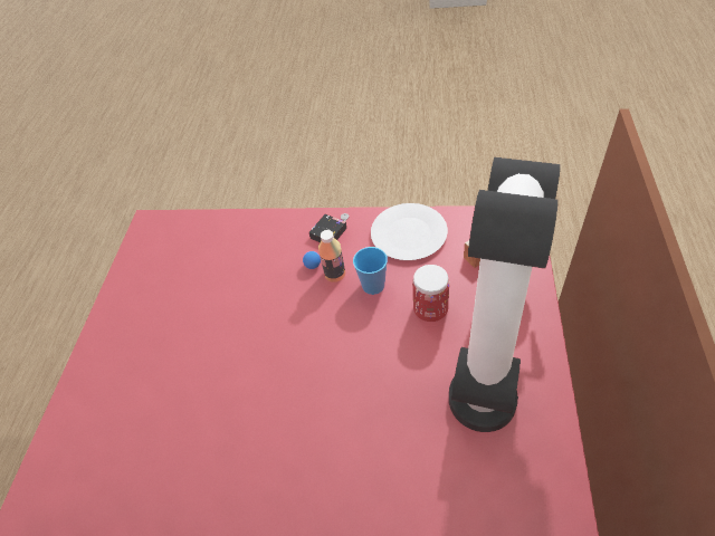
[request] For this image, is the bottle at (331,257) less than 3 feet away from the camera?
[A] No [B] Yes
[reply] A
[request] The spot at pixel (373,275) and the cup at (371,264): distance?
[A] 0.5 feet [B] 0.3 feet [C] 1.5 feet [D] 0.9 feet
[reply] B
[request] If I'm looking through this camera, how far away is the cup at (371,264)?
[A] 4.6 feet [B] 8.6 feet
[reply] A
